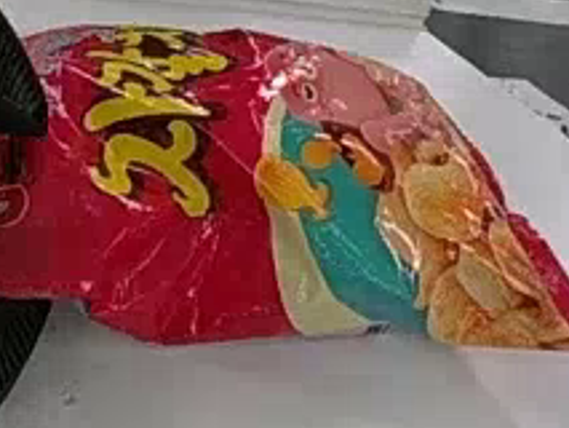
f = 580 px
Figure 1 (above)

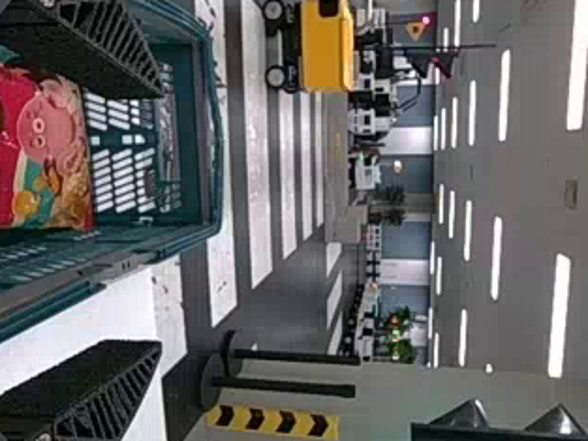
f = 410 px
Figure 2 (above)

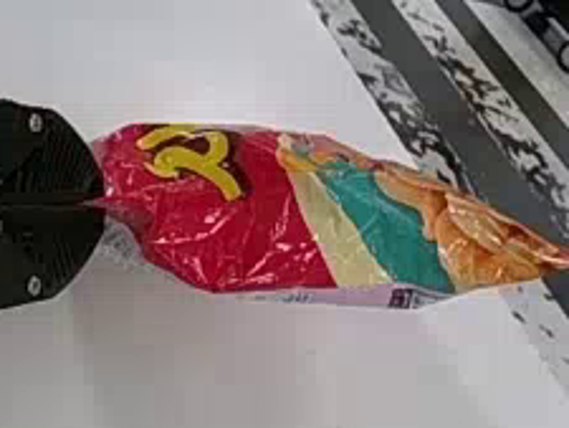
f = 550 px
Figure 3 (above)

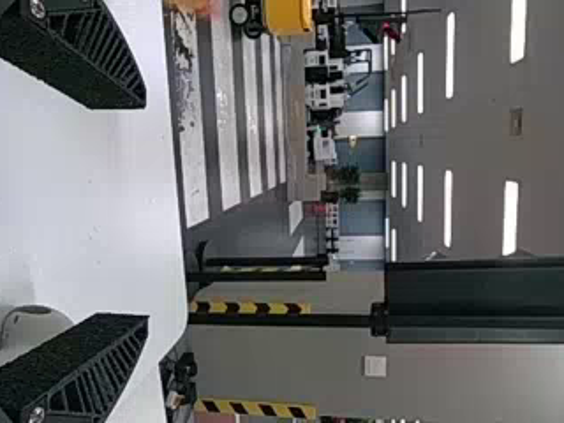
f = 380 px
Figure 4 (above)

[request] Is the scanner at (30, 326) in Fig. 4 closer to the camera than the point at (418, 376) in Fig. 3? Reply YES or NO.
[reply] YES.
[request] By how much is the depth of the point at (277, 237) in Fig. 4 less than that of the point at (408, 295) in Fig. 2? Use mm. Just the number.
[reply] 8491
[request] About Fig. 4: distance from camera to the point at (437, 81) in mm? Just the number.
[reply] 6655
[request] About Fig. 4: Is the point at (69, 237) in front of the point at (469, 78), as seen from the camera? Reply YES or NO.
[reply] YES.
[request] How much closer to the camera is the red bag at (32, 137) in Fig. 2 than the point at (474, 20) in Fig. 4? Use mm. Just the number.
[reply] 4456
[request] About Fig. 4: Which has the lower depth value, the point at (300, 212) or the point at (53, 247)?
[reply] point at (53, 247)
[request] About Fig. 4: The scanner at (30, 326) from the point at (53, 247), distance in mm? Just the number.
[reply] 94
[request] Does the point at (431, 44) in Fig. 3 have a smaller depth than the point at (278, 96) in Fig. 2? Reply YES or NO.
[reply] YES.
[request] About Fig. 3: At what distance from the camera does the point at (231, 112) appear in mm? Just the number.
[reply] 457
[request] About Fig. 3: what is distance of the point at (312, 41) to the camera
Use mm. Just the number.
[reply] 583
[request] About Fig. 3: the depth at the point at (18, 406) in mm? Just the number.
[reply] 260
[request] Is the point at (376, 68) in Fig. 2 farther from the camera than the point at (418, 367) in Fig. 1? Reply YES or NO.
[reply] YES.
